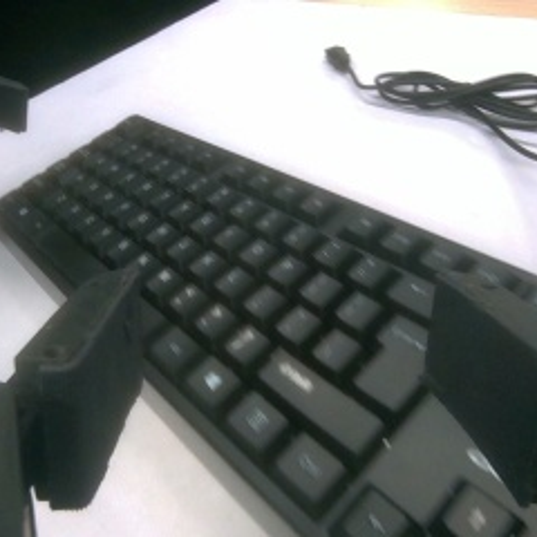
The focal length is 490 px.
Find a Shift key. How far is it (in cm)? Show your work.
Pixel: (332, 415)
Edge pixels: (270, 362), (368, 444)
Span in the image = √((368 - 270)² + (444 - 362)²) = 128 px
Real span ≈ 4.4 cm
Depth = focal length · real span / span in the image = 490 · 4.4 / 128 = 16.8 cm
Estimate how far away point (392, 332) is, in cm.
17.6
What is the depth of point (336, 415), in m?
0.160
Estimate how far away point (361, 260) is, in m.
0.204
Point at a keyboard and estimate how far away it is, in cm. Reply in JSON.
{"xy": [289, 276], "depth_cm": 20.7}
